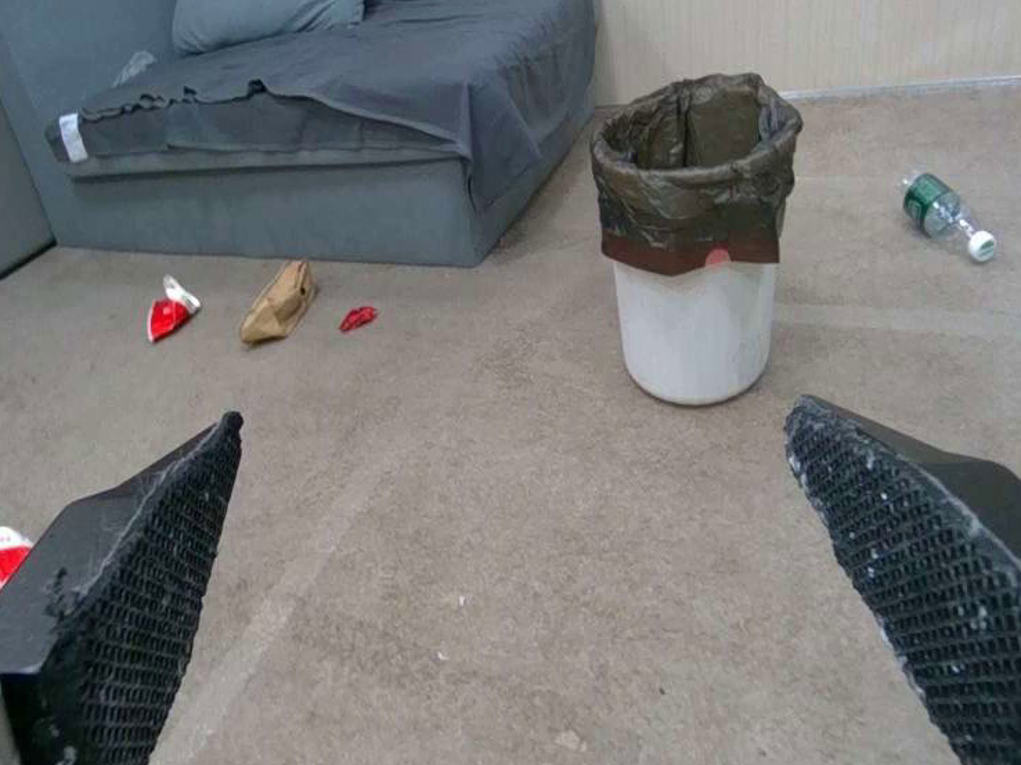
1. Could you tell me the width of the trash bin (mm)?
approx. 192 mm
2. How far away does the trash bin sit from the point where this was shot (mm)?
approx. 767 mm
